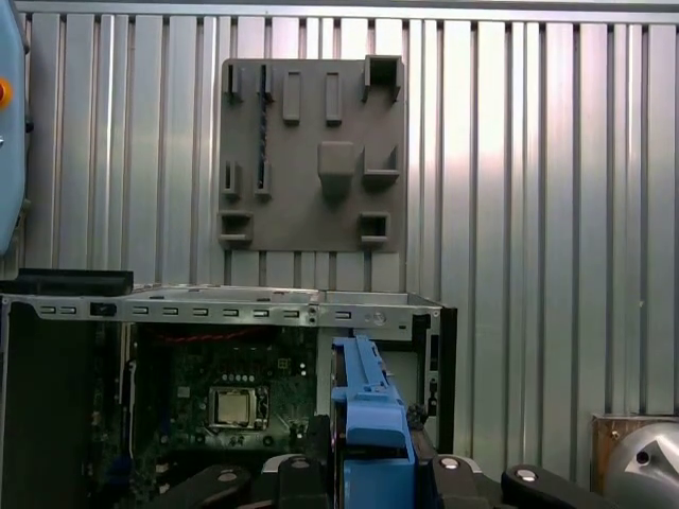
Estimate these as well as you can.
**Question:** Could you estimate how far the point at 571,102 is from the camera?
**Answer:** Approximately 0.480 m.

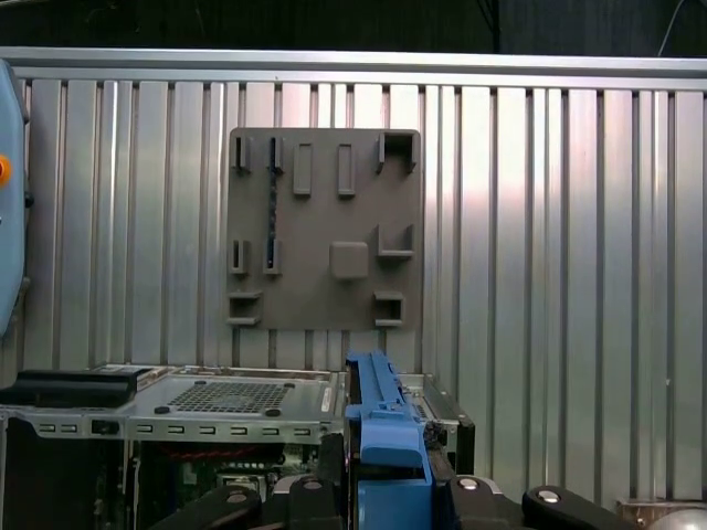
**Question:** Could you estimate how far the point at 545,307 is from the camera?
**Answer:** Approximately 0.476 m.

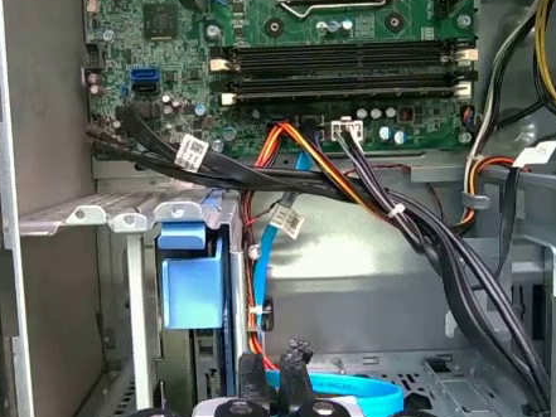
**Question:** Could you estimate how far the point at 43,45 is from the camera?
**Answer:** Approximately 0.239 m.

